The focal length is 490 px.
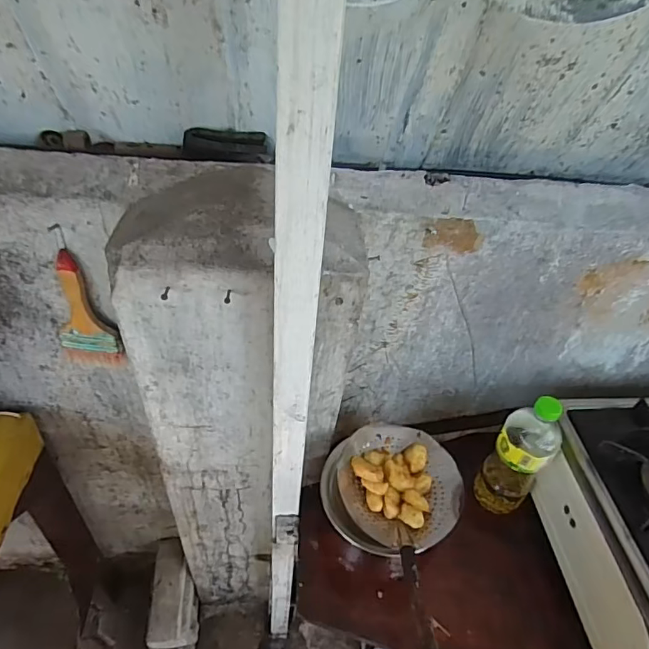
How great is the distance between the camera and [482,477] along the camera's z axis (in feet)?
2.523

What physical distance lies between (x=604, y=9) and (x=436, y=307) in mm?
376

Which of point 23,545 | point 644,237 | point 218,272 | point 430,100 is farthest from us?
point 23,545

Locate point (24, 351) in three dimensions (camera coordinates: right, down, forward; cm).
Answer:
(-44.3, 4.0, 72.4)

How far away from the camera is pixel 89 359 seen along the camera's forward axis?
0.726m

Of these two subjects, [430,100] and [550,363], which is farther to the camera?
[550,363]

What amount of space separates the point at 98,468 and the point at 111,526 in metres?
0.251

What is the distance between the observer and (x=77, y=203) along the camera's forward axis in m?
0.564

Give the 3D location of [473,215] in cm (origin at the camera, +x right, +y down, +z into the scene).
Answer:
(18.3, -13.4, 60.2)

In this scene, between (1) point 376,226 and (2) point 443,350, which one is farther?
(2) point 443,350

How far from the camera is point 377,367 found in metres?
0.782

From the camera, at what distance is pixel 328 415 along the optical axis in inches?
27.00

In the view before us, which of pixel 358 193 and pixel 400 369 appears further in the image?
pixel 400 369

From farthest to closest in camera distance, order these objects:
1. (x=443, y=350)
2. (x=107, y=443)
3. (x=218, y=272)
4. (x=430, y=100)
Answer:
(x=107, y=443)
(x=443, y=350)
(x=430, y=100)
(x=218, y=272)

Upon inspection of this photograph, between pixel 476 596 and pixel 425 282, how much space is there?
1.455 feet

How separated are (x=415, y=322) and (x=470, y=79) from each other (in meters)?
0.322

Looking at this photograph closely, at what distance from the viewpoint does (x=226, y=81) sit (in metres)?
0.545

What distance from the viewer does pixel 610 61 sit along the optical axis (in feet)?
1.710

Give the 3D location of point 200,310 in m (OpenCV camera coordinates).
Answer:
(-0.135, -0.015, 0.534)

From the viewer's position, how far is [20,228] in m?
0.582

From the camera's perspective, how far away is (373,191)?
1.936ft

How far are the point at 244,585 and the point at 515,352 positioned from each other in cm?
83.4

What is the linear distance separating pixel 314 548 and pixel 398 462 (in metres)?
0.183
